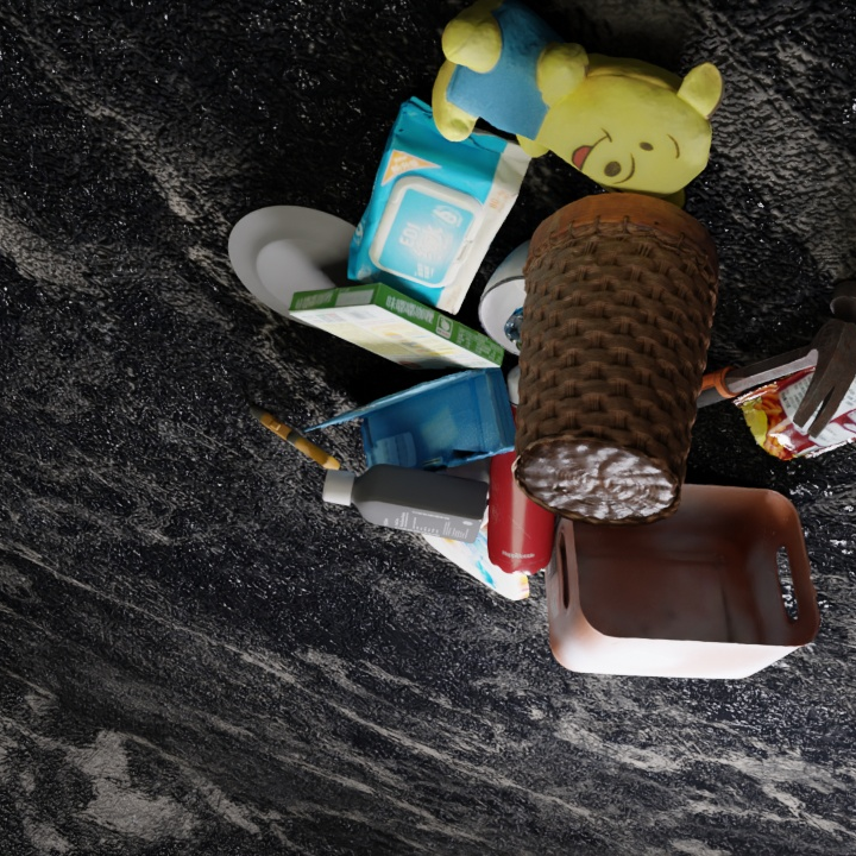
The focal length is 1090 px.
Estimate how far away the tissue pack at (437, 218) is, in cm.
93.1
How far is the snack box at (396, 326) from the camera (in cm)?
104.9
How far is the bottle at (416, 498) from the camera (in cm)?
118.6
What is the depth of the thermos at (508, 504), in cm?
116.0
